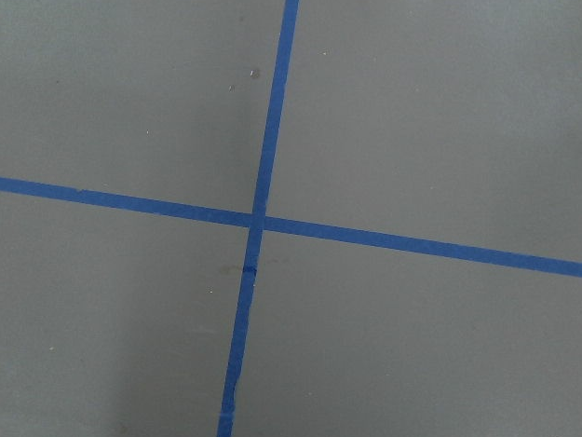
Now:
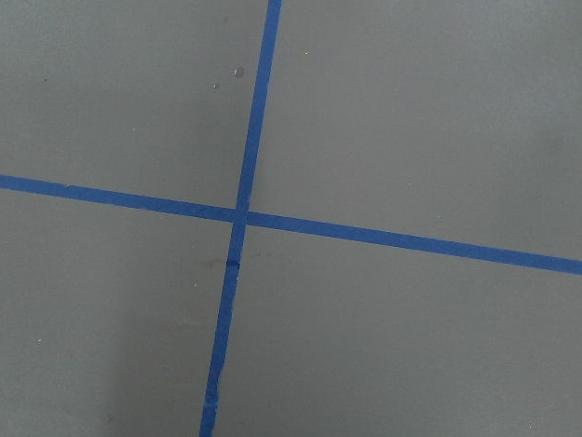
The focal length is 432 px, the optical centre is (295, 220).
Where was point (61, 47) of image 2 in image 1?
[73, 47]
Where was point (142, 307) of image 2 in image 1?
[156, 314]
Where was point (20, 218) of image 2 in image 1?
[31, 223]
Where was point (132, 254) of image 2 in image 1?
[146, 260]
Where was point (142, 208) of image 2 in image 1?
[157, 213]
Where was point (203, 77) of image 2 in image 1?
[218, 79]
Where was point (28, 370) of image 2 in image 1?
[40, 379]
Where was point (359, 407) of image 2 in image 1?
[380, 418]
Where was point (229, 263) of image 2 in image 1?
[246, 269]
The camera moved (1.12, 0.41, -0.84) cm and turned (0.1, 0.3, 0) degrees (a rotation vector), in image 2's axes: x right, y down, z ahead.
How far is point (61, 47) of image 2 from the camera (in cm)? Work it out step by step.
Match in image 1: (73, 47)
Lens distortion: small
Corrected for the turn = (73, 47) rotated by (-0.1, -0.3, 0) degrees = (70, 47)
Shift in x = 70 − 61 = 9 px, too small to triangulate
Depth by eye ≈ 33.0 cm
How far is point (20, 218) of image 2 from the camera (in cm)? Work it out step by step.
Match in image 1: (31, 223)
Lens distortion: small
Corrected for the turn = (31, 223) rotated by (-0.1, -0.3, 0) degrees = (28, 224)
Shift in x = 28 − 20 = 8 px, too small to triangulate
Depth by eye ≈ 32.2 cm
